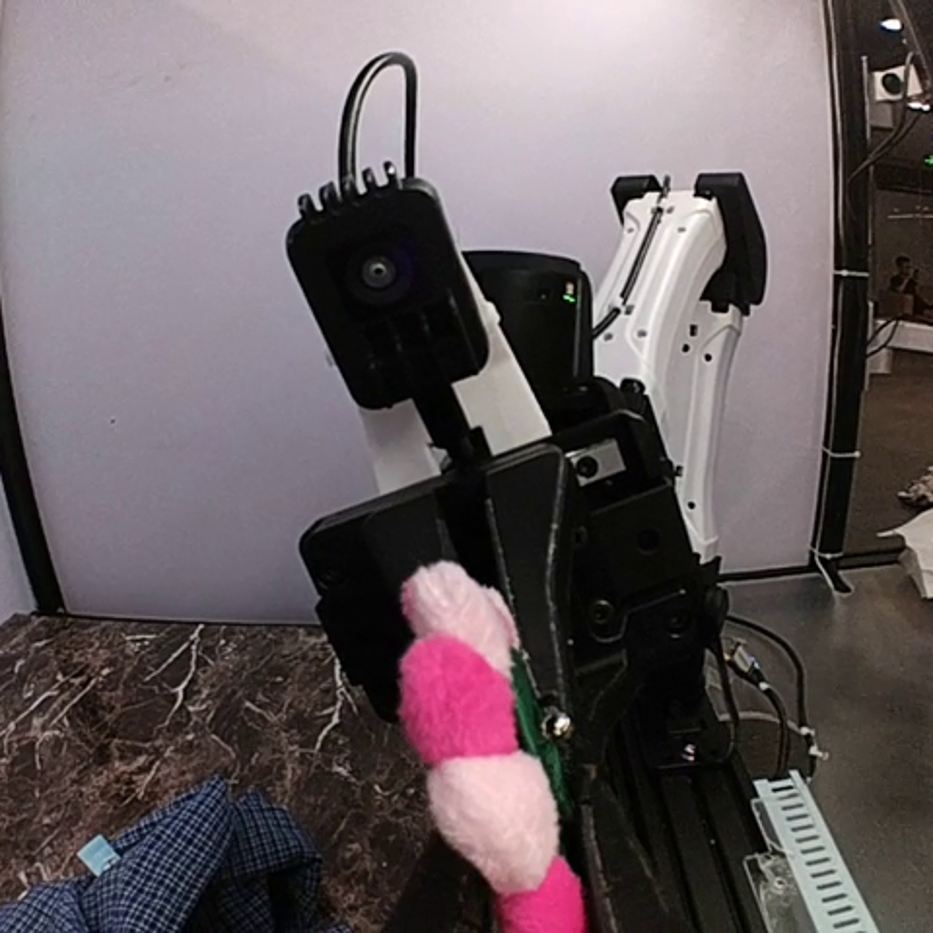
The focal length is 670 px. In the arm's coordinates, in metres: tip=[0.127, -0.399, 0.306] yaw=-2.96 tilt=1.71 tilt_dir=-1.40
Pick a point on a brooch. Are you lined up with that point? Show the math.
Brooch: at (481, 749)
Spot straight below the gripper: (518, 816)
Error right in the picture ~ -0.002 m
Error up in the picture ~ -0.018 m, ignoring height (the point only appears above the landing spot because of the viewpoint)
Picture right, in the arm's axes = (cos(yaw), sin(yaw)) = (cos(-2.96), sin(-2.96)) = (-0.984, -0.181)
Picture up, in the arm's axes = (-sin(yaw), cos(yaw)) = (0.181, -0.984)
Move = error right * picture right + error up * picture up = -0.002 * (-0.984, -0.181) + (-0.018) * (0.181, -0.984) = (-0.001, 0.018) m
Goal = tip + move = (0.127, -0.399) + (-0.001, 0.018) = (0.126, -0.381) m
Length of the move = sqrt((-0.001)**2 + 0.018**2) = 0.018 m
Lined up (within 0.02 m)? 0.018 < 0.02, so yes
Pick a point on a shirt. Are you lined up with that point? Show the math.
Shirt: at (181, 875)
Spot straight below the gripper: (518, 816)
Error right in the picture ~ -0.182 m
Error up in the picture ~ 0.125 m, ignoring height (the point only appears below the landing spot because of the viewpoint)
Picture right, in the arm's axes = (cos(yaw), sin(yaw)) = (cos(-2.96), sin(-2.96)) = (-0.984, -0.181)
Picture up, in the arm's axes = (-sin(yaw), cos(yaw)) = (0.181, -0.984)
Move = error right * picture right + error up * picture up = -0.182 * (-0.984, -0.181) + 0.125 * (0.181, -0.984) = (0.202, -0.090) m
Goal = tip + move = (0.127, -0.399) + (0.202, -0.090) = (0.329, -0.489) m
Length of the move = sqrt(0.202**2 + (-0.090)**2) = 0.221 m
Lined up (within 0.02 m)? 0.221 >= 0.02, so no
